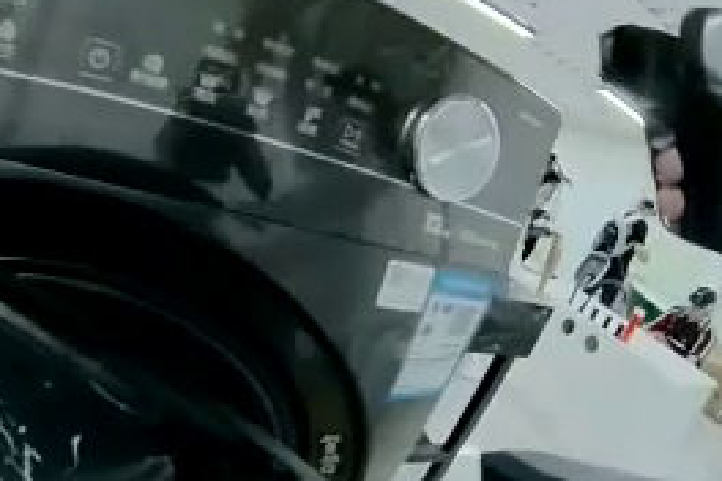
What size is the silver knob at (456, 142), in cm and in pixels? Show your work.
Physical size ≈ 6.3 cm
Endpoints: (456, 97), (456, 200)
Size in the image = 200 - 97 = 103 px
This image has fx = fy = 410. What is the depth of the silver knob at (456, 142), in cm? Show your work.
Depth = focal length · physical size / size in the image = 410 · 6.3 / 103 = 25.1 cm
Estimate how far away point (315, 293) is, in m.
0.256
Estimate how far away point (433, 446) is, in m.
1.161
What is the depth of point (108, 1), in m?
0.163
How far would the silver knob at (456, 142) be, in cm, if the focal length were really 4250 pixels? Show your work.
Depth = focal length · physical size / size in the image = 4250 · 6.3 / 103 = 260.0 cm
